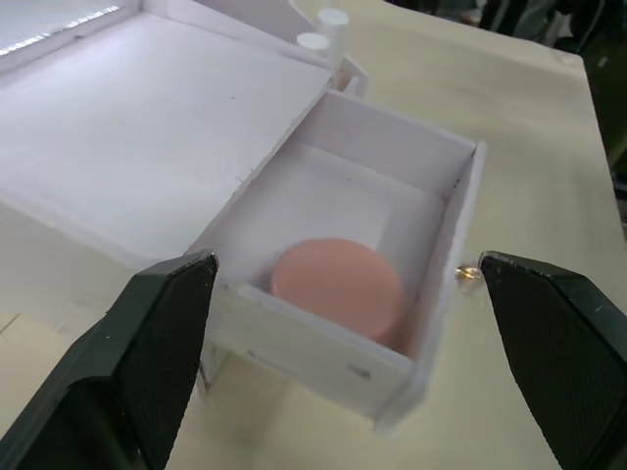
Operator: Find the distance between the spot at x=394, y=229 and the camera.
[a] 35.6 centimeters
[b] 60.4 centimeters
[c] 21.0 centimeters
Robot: [c]
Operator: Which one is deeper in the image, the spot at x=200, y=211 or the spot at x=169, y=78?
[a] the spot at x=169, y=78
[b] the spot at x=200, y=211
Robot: [a]
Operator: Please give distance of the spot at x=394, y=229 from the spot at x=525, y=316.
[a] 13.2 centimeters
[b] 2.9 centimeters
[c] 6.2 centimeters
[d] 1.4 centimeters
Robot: [a]
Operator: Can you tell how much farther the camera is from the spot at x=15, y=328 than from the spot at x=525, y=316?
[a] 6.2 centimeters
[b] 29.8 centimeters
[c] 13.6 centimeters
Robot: [c]
